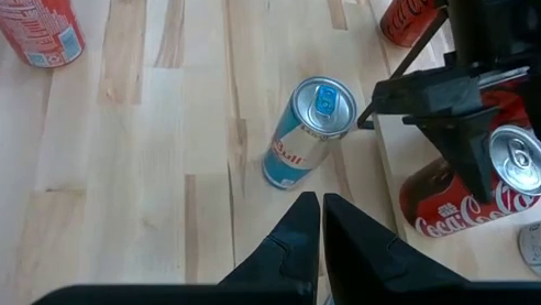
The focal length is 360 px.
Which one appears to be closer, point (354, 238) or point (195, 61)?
point (354, 238)

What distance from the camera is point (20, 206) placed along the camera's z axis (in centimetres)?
32.6

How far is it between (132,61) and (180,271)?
0.770ft

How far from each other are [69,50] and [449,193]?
0.384 m

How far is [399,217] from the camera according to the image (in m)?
0.345

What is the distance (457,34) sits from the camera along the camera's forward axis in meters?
0.225

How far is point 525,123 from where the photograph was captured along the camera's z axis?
302mm

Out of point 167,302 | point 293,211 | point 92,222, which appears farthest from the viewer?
point 92,222

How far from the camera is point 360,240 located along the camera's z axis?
7.2cm

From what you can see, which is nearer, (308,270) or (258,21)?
(308,270)

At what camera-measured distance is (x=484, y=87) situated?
0.706 feet

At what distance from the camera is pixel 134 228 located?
0.336 meters

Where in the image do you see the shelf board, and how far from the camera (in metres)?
(472, 263), 0.334 metres

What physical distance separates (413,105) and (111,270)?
0.922 ft

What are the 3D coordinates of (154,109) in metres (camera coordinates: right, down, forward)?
(-0.122, -0.046, 0.388)

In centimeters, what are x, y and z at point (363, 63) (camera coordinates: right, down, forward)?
(12.6, -12.0, 47.4)

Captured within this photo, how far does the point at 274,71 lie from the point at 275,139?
0.492ft

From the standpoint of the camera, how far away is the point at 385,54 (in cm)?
48.9
